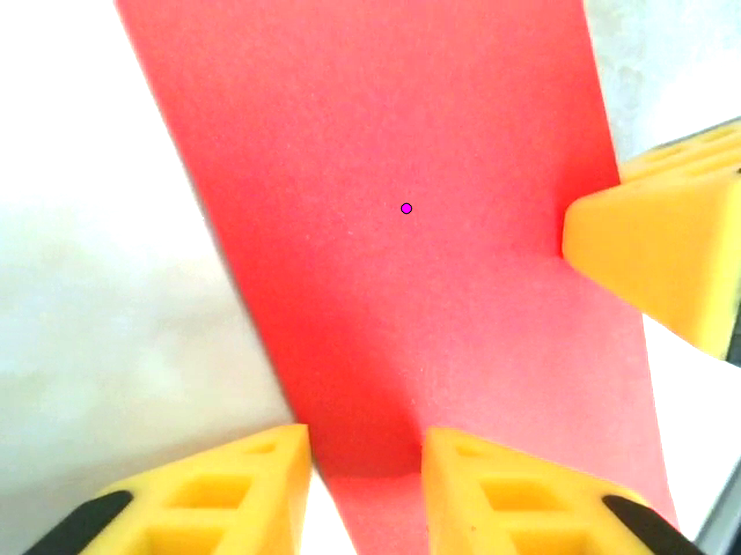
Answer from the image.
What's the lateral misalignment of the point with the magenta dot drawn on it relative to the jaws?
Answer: 0.8cm right
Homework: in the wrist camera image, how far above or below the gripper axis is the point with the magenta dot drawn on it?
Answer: 4.4cm up
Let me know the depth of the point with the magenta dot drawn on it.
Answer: 9.6cm
